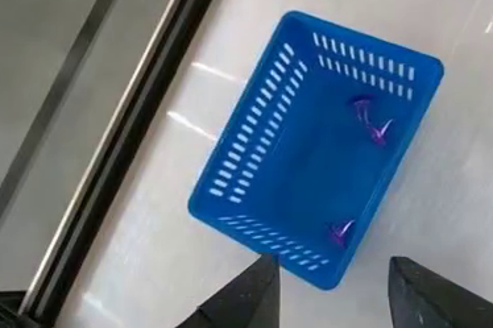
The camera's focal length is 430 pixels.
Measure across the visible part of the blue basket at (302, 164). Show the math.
Actual size: about 15.2 cm
Opposite edges: (258, 252), (367, 35)
Size in the image = sqrt((367 - 258)^2 + (252 - 35)^2) = 243 px
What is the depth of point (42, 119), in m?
1.52
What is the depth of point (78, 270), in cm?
37.5
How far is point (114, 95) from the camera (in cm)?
143.5
